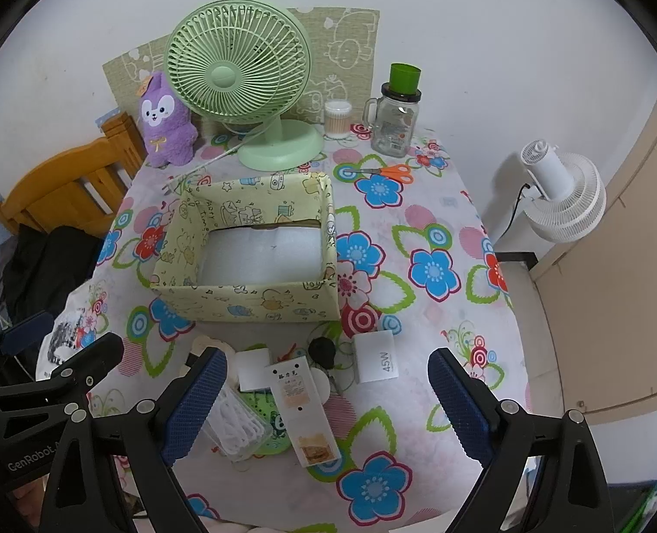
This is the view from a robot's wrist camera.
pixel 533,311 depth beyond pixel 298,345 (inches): 31
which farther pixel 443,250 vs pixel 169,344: pixel 443,250
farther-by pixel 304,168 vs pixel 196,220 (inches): 5
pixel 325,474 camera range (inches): 9
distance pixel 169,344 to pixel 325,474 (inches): 10
